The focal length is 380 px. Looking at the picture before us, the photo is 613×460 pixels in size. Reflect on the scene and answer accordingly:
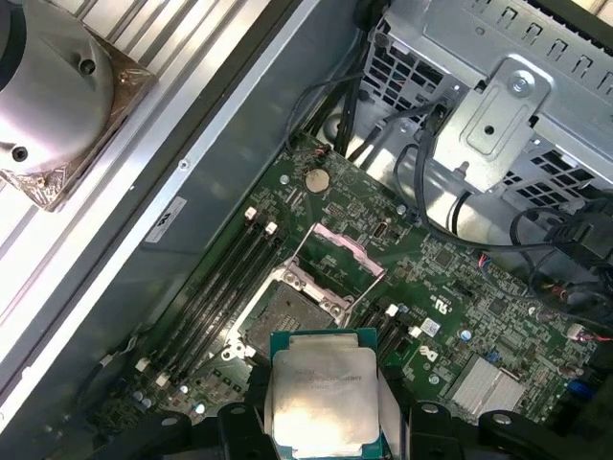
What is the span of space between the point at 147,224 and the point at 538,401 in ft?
1.060

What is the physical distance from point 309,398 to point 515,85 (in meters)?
0.226

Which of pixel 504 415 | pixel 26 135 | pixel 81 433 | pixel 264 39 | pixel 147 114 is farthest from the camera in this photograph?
pixel 147 114

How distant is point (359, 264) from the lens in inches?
12.37

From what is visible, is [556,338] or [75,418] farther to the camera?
[556,338]

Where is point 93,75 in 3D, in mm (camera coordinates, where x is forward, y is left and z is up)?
(320, 179, 135)

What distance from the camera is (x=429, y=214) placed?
0.329m

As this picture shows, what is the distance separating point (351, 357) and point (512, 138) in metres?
0.178

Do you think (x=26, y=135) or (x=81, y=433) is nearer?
(x=81, y=433)

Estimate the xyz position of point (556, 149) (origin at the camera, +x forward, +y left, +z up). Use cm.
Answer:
(24.2, -16.2, 5.5)

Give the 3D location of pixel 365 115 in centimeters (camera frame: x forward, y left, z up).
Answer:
(34.2, -5.5, 10.7)

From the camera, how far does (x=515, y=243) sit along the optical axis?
300 millimetres

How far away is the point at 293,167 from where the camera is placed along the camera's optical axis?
0.322m

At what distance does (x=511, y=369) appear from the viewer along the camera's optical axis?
0.306 meters

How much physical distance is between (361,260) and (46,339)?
21.3 cm

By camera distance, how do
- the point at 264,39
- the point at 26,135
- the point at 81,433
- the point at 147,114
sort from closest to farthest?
1. the point at 264,39
2. the point at 81,433
3. the point at 26,135
4. the point at 147,114

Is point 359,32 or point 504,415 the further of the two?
point 359,32

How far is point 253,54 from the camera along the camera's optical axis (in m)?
0.174

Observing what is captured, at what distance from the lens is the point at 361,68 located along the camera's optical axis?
30.8 centimetres

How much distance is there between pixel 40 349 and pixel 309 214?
206 mm

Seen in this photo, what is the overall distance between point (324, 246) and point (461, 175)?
0.403ft

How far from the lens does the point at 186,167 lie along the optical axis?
0.172 m

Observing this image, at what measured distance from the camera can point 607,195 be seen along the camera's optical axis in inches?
9.81
